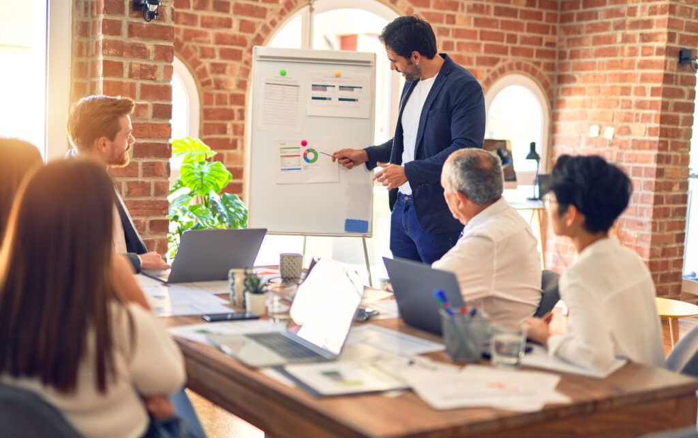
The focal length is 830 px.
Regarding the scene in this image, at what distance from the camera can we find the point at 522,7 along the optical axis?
6.64 m

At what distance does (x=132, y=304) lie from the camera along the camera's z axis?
1549 millimetres

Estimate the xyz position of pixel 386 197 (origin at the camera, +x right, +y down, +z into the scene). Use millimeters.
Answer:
(283, -161, 6320)

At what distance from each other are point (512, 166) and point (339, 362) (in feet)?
15.7

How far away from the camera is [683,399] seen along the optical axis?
1.77m

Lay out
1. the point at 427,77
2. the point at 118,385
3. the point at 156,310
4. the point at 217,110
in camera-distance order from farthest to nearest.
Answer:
1. the point at 217,110
2. the point at 427,77
3. the point at 156,310
4. the point at 118,385

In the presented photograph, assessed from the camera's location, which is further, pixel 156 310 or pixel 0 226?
pixel 156 310

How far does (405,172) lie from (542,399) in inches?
75.2

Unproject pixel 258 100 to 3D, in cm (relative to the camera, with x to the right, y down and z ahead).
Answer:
(-45, -59, 416)

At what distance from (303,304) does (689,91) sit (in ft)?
15.8

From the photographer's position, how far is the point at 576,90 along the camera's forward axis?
21.9 ft

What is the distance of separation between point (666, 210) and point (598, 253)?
181 inches

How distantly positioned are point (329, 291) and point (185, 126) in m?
3.30

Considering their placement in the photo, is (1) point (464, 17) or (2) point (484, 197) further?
(1) point (464, 17)

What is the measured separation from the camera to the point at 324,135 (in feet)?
13.7

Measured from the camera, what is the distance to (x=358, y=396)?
1583 mm

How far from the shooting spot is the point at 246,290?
2.37 meters

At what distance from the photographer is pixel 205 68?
5.22 meters

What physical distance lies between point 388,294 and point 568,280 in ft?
2.94

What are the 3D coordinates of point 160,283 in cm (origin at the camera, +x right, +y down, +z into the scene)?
(-62, 21, 272)

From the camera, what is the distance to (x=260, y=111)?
164 inches

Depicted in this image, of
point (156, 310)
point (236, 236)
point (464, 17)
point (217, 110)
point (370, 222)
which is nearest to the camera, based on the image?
point (156, 310)

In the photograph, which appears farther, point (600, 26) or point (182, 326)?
point (600, 26)
